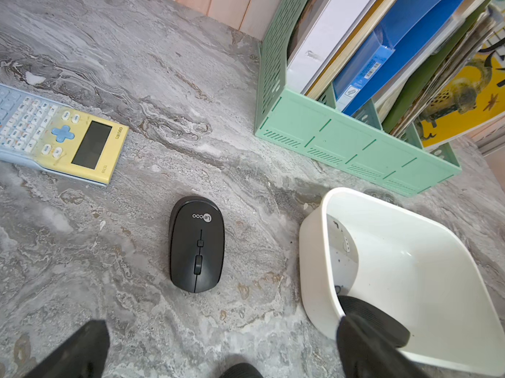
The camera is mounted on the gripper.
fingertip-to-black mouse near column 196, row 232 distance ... 15 cm
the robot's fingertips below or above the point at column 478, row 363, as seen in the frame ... above
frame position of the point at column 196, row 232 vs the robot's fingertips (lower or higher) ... higher
